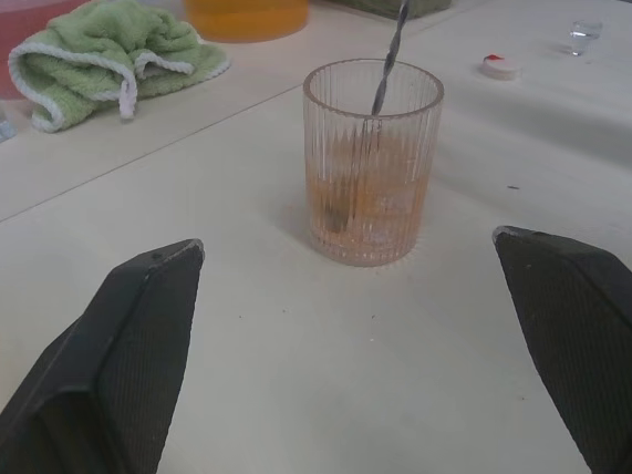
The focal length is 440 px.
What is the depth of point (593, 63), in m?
0.454
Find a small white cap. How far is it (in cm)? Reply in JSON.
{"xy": [500, 69], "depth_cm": 43.4}
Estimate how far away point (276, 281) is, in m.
0.237
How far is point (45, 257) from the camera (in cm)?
25.8
